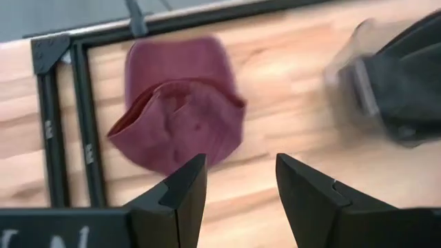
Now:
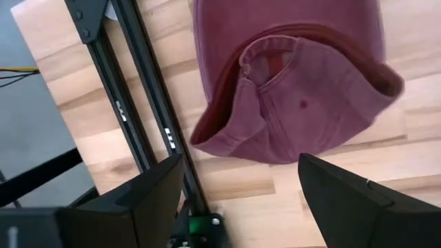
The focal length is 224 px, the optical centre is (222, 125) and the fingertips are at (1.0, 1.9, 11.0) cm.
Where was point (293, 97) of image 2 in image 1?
[190, 122]
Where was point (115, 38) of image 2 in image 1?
[63, 77]
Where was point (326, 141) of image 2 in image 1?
[214, 156]
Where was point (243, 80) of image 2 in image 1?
[154, 100]
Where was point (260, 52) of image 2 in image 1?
[170, 91]
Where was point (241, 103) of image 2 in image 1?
[149, 111]
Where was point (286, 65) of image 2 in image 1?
[187, 102]
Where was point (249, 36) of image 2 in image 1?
[163, 79]
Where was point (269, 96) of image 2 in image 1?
[175, 121]
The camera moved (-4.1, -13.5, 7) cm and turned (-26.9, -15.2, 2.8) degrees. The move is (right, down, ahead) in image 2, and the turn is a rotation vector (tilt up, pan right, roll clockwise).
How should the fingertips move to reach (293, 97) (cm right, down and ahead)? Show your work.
Match in image 1: (190, 122)
Lens distortion: small
Corrected for the turn = (190, 122) rotated by (26.9, 15.2, -2.8) degrees = (248, 7)
Disparity in y = 7 - 97 = -90 px
Pixels from centre = 7 - 125 = -118 px
Depth = (focal length * move down - pixels from centre * move ahead) / disparity = (224 * (-13.5) - (-118) * 7) / (-90) = (-3024 - (-826)) / (-90) = -2198 / (-90) = 24.4 cm
Right of the camera = (x - centre x) * depth / focal length = (293 - 222) * 24.4 / 224 = 7.7 cm
Down from the camera = (y - centre y) * depth / focal length = (97 - 125) * 24.4 / 224 = -3.0 cm
Offset = (right, down, depth) - fingertips = (7.7, -3.0, 24.4) - (1.0, 1.9, 11.0) = (6.7, -4.9, 13.4) cm
Is that point where the fingertips would close? no
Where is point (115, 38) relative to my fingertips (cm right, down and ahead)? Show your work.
Match in image 1: (63, 77)
Lens distortion: small
Corrected for the turn = (63, 77) rotated by (26.9, 15.2, -2.8) degrees = (112, -29)
Disparity in y = -29 - 38 = -67 px
Pixels from centre = -29 - 125 = -154 px
Depth = (focal length * move down - pixels from centre * move ahead) / disparity = (224 * (-13.5) - (-154) * 7) / (-67) = (-3024 - (-1078)) / (-67) = -1946 / (-67) = 29.0 cm
Right of the camera ≈ -14.0 cm
Down from the camera ≈ -11.4 cm
Offset = (right, down, depth) - fingertips = (-14.0, -11.4, 29.0) - (1.0, 1.9, 11.0) = (-15.0, -13.3, 18.0) cm
Is that point where the fingertips would close? no
